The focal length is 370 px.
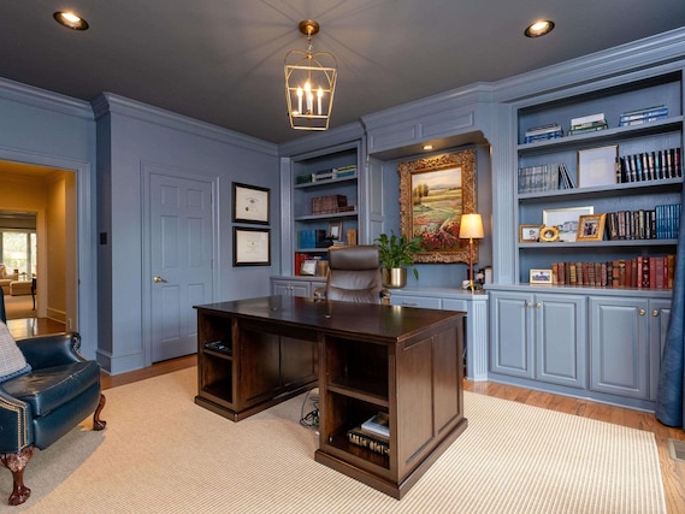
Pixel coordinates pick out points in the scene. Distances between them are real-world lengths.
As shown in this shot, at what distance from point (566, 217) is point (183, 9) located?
3.28 m

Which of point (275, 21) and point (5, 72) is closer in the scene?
point (275, 21)

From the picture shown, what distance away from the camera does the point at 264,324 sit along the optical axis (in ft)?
7.62

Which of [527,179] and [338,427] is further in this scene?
[527,179]

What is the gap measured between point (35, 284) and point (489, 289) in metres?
8.57

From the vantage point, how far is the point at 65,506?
167 centimetres

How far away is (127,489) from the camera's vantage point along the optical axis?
1796mm

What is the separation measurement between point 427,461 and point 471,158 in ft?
9.39

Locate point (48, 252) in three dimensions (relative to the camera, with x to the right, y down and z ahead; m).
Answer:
(-5.09, -0.08, 6.49)

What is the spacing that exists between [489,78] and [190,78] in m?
2.56

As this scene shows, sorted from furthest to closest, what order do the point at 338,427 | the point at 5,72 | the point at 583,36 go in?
the point at 5,72 → the point at 583,36 → the point at 338,427

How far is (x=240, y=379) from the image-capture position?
254 cm

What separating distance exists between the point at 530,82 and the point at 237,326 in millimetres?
3048

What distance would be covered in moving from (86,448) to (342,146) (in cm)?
372

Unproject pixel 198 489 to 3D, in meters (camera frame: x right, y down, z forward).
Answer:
(-0.69, 1.12, 1.80)

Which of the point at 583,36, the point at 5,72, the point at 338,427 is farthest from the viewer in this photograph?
the point at 5,72

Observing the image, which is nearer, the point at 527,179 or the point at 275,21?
the point at 275,21

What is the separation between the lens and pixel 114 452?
2.13m

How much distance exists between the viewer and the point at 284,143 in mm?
5044

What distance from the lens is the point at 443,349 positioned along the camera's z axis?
212 cm

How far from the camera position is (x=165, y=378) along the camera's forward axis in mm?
3419

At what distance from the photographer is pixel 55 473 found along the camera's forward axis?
75.6 inches

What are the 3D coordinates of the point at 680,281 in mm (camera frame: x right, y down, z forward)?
(2128, 152, 2348)
